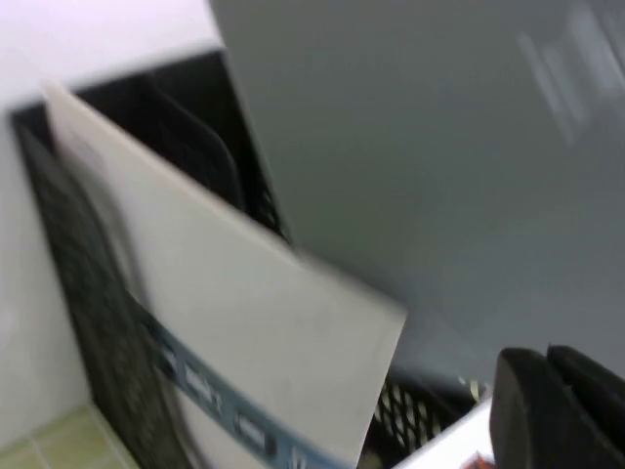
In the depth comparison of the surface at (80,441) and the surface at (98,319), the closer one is the surface at (98,319).
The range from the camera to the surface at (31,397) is 48.9 centimeters.
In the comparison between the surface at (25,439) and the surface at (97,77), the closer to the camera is the surface at (97,77).
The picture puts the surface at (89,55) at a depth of 36.1 centimeters.
